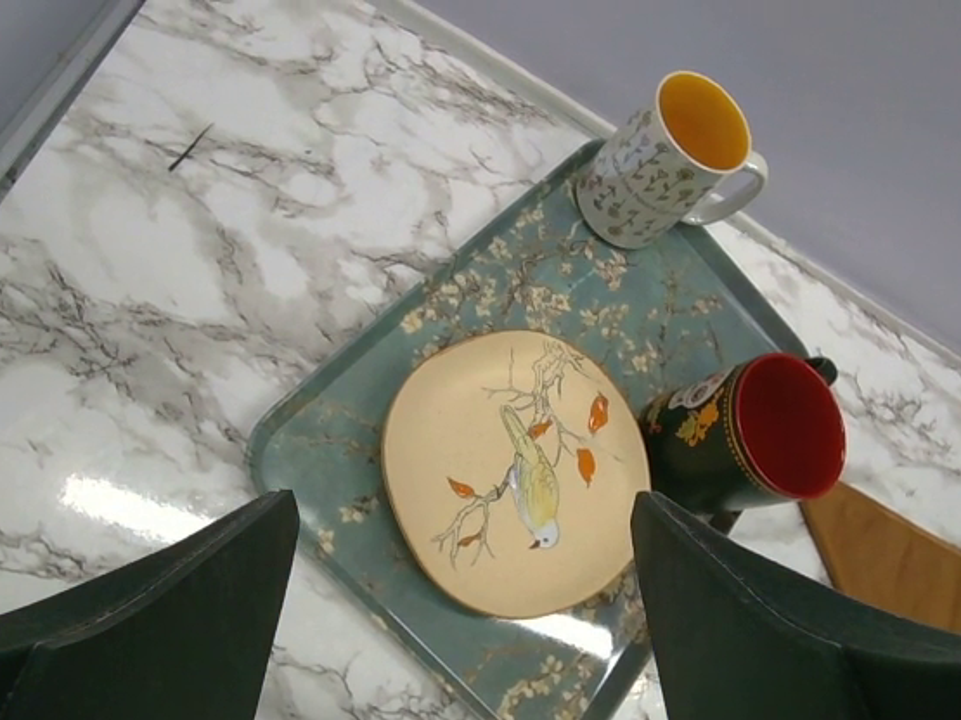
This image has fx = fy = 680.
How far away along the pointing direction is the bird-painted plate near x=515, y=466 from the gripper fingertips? Approx. 21 cm.
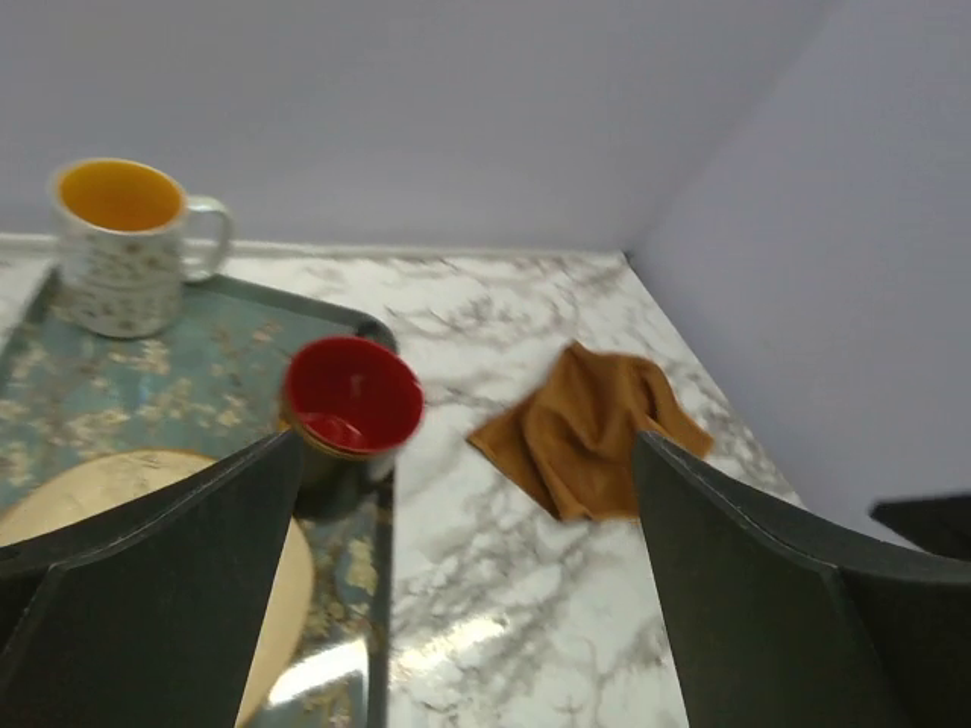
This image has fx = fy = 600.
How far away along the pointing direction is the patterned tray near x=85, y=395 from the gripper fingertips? Approx. 20 cm.
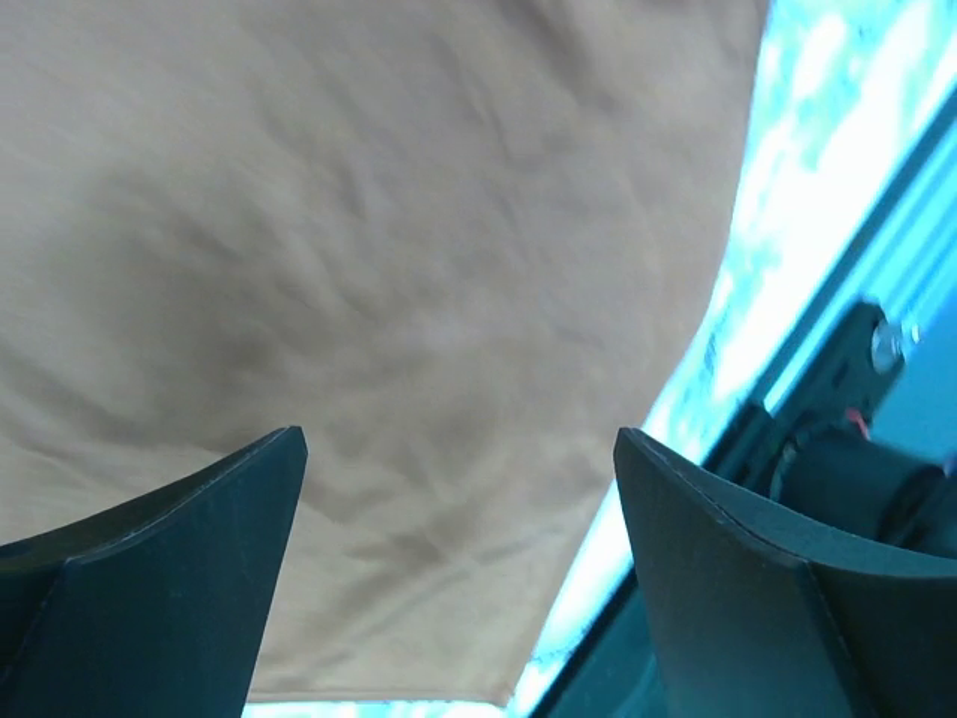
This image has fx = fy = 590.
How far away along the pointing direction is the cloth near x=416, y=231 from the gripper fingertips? Approx. 7 cm.
